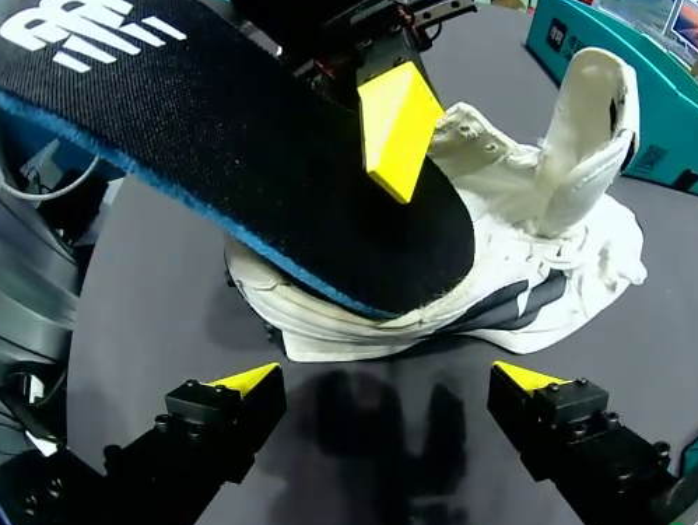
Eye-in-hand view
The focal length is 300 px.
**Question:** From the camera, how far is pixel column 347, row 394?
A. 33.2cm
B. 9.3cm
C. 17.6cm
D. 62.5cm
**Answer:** C

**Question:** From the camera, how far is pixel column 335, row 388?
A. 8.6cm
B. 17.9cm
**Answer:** B

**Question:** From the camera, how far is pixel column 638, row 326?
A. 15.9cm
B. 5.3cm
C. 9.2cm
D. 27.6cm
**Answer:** A

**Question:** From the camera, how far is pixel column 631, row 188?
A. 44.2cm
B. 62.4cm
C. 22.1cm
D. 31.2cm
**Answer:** C

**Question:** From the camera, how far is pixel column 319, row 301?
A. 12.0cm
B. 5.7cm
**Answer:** A

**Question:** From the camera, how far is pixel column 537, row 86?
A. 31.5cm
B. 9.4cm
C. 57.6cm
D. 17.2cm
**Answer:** A

